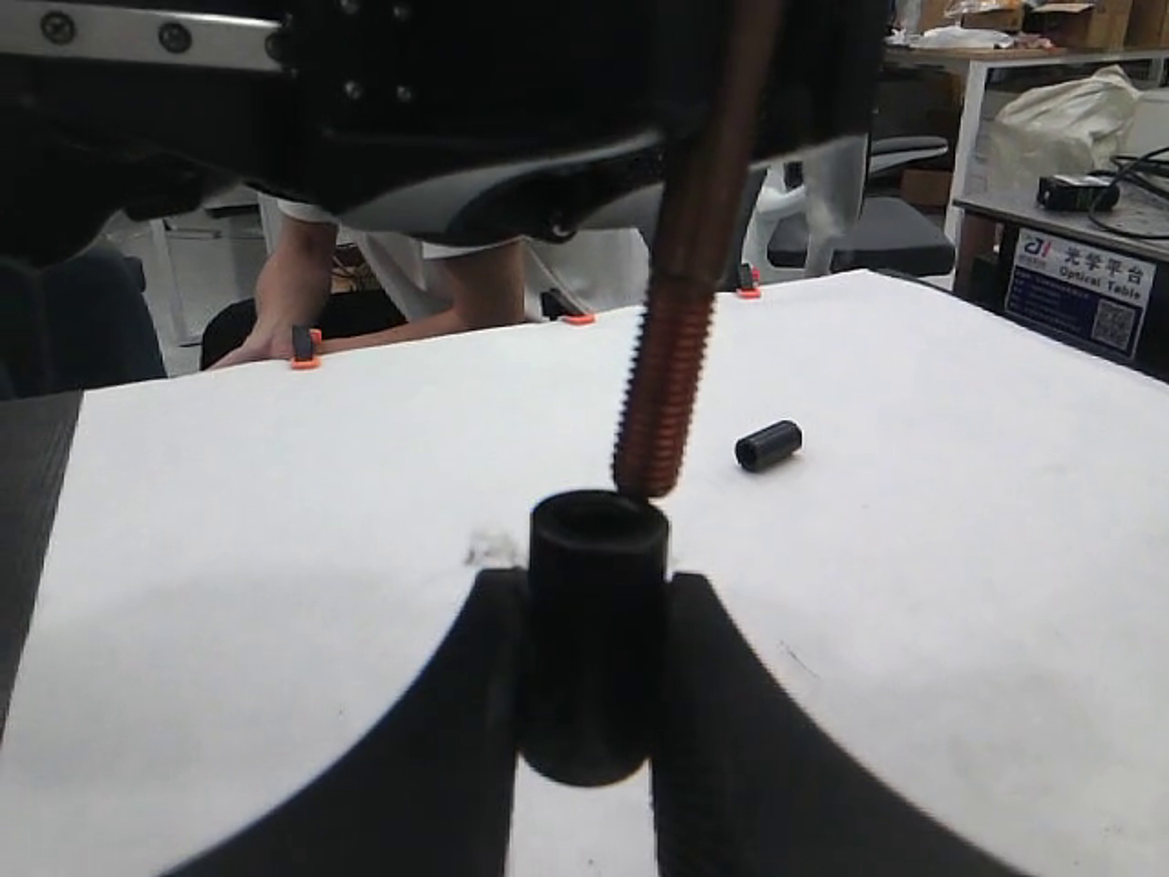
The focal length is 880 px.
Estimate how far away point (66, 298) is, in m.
1.574
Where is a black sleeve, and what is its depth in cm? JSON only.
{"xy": [600, 631], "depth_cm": 10.1}
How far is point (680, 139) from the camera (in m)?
0.097
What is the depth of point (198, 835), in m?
0.252
